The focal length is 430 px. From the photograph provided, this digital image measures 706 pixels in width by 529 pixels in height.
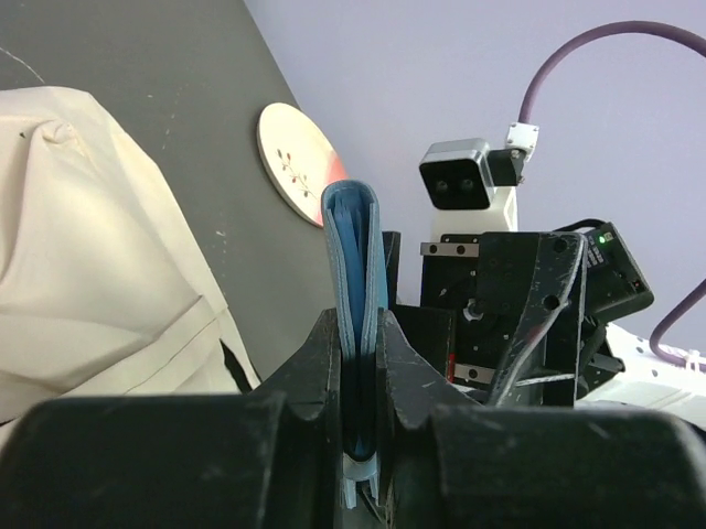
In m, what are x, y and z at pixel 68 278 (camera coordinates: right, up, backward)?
(-0.159, -0.007, -0.234)

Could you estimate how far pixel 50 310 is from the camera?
218 mm

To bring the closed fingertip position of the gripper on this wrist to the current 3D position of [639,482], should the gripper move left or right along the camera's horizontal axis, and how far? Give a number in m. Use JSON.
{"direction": "right", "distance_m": 0.019}

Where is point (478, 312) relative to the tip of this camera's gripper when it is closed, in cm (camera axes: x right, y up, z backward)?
(7.3, -1.0, -11.9)

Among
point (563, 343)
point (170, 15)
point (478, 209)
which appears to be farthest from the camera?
point (170, 15)

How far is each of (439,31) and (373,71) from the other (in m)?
0.12

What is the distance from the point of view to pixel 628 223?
0.66 metres

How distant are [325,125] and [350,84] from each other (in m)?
0.08

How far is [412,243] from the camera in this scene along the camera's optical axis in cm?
79.4

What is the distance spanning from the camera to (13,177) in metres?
0.23

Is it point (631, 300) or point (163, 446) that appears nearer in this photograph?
point (163, 446)

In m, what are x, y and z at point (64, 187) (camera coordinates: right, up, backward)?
(-0.175, 0.046, -0.253)

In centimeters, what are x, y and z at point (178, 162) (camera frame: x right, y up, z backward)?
(-19.2, 10.9, -45.6)

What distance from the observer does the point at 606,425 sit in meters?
0.03

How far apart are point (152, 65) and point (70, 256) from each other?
13.18 inches

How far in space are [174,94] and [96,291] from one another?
0.33 m

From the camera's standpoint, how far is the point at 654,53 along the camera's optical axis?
0.58m

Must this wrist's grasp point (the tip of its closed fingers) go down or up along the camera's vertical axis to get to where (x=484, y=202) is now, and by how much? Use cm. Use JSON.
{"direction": "up", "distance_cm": 6.0}

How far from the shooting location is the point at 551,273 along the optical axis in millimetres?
226

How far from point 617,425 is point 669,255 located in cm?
76.7

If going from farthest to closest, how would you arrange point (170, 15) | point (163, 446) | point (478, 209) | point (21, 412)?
1. point (170, 15)
2. point (478, 209)
3. point (21, 412)
4. point (163, 446)

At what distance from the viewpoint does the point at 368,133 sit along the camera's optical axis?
2.494 ft

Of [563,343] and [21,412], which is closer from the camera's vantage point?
[21,412]

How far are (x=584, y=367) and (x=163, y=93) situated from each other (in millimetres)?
501

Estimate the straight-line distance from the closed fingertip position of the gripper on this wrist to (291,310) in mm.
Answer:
382

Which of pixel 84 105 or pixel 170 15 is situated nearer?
pixel 84 105

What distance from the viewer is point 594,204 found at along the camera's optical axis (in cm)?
66.5
